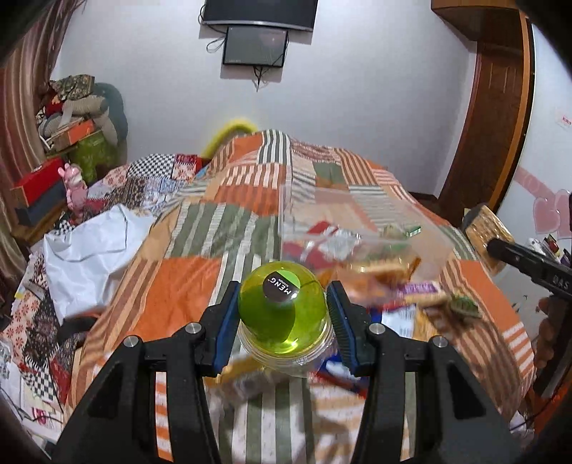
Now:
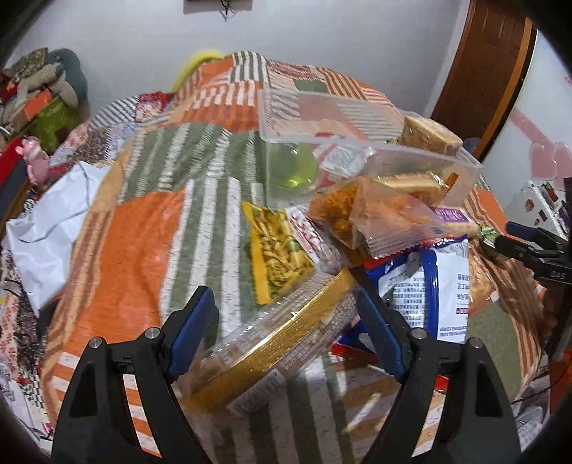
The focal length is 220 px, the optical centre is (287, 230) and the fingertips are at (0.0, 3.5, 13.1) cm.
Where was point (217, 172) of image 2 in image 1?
[245, 249]
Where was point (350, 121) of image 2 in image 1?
[358, 204]
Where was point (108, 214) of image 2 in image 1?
[156, 263]
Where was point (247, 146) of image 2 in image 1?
[268, 230]
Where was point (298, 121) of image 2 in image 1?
[313, 204]
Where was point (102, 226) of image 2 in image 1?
[150, 271]
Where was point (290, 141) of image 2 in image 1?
[300, 229]
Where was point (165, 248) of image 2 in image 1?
[205, 298]
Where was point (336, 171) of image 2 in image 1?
[329, 253]
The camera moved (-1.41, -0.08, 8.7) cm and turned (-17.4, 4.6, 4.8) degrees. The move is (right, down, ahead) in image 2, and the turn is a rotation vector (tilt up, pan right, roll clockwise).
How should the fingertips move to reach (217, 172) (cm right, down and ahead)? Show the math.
In image 1: (245, 249)
Lens distortion: too large to triangulate
Depth ≈ 20.9 cm
Right of the camera ≈ -7.0 cm
Down from the camera ≈ -5.8 cm
Offset = (right, down, depth) − fingertips = (-7.0, -5.8, 20.9) − (0.0, 3.5, 13.1) = (-7.0, -9.3, 7.8) cm
Would the fingertips close on that exact spot? no
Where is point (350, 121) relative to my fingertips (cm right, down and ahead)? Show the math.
In image 1: (358, 204)
Lens distortion: too large to triangulate
Depth ≈ 28.3 cm
Right of the camera ≈ 9.2 cm
Down from the camera ≈ -16.0 cm
Offset = (right, down, depth) − fingertips = (9.2, -16.0, 28.3) − (0.0, 3.5, 13.1) = (9.2, -19.5, 15.2) cm
Would the fingertips close on that exact spot? no
